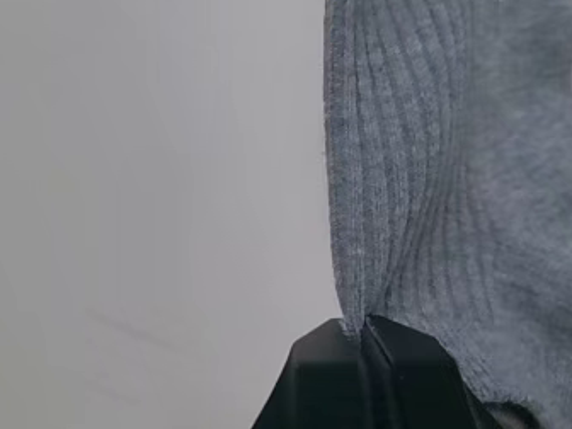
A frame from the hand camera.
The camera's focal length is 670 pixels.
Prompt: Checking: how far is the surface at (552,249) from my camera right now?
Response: 0.105 m

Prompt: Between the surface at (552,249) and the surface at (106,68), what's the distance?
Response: 0.108 m

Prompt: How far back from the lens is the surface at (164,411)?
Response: 0.121 m

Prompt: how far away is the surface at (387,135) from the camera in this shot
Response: 0.106 m

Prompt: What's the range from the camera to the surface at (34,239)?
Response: 0.140 m

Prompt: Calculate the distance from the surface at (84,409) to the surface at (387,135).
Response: 0.075 m

